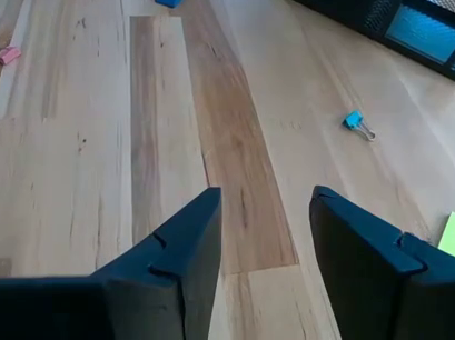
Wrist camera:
Prompt: Suppose the left side of the image were blacked out. Would the pink clip located at [6, 56] be hidden?
Response: Yes

Prompt: Does a band rising from the image's bottom edge touch the pink clip located at [6, 56] before it touches the blue binder clip located at [355, 123]?
Response: No

Prompt: If this photo were rotated 180 degrees, would the pink clip located at [6, 56] end up right of centre?
Response: Yes

Prompt: With scissors working down from the picture's top, which of the blue binder clip located at [355, 123] or the pink clip located at [6, 56] do they reach first?
Response: The pink clip

